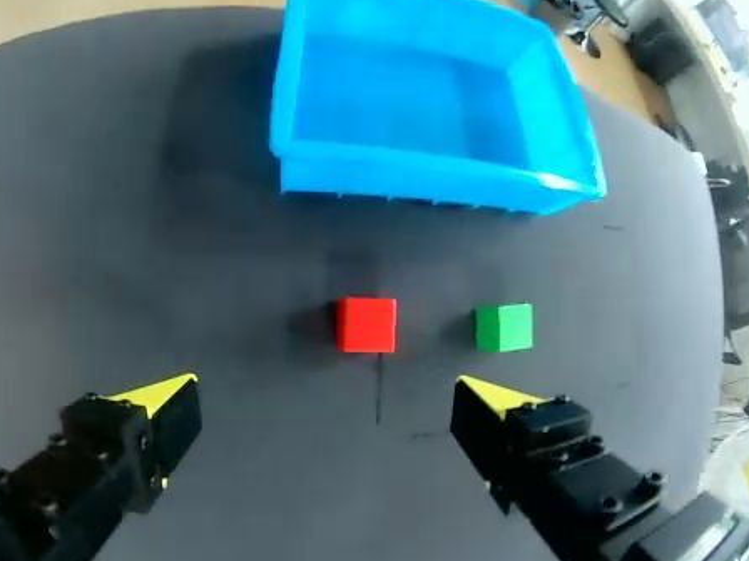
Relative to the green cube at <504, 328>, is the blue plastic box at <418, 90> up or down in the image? Up.
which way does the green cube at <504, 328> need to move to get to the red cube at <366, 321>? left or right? Left.
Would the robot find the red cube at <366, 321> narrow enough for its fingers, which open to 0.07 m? Yes.
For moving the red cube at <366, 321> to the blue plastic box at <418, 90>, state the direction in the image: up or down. Up.
